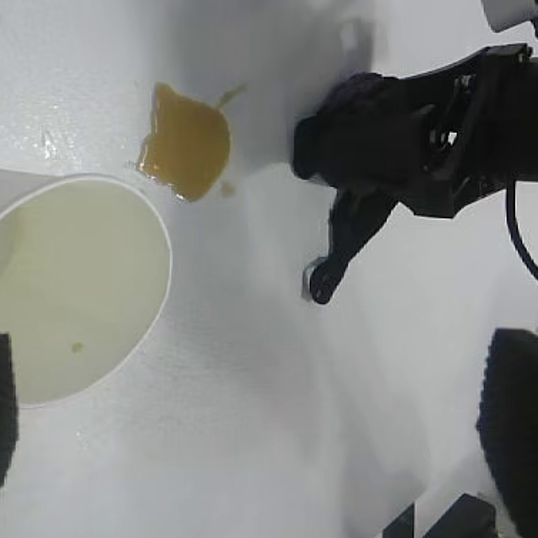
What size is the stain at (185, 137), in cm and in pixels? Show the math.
Real span ≈ 4.0 cm
Edge pixels: (165, 182), (201, 103)
Span in the image = √((201 − 165)² + (182 − 103)²) = 87 px
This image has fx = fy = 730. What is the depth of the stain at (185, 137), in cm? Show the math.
Depth = focal length × real span ÷ span in the image = 730 × 4.0 ÷ 87 = 33.6 cm
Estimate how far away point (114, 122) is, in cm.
30.2
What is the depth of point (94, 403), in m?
0.32
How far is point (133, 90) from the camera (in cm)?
30.6
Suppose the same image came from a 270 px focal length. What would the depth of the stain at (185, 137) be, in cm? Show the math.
Depth = focal length × real span ÷ span in the image = 270 × 4.0 ÷ 87 = 12.4 cm
